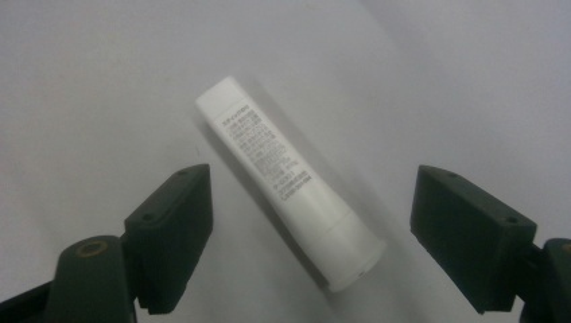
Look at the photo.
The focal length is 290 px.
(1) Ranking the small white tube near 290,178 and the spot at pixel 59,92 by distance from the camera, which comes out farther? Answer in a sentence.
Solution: The spot at pixel 59,92 sits farther back.
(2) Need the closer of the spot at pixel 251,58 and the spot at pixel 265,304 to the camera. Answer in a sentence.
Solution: The spot at pixel 265,304 is nearer the lens.
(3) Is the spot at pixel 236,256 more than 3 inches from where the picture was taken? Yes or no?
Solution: Yes
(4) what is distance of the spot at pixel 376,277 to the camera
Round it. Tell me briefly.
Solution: Looks like 5 inches.
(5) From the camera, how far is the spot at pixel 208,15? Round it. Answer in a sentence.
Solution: The camera is 6 inches from the spot at pixel 208,15.
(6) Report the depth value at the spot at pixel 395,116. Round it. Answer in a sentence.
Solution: The spot at pixel 395,116 sits about 5 inches away.
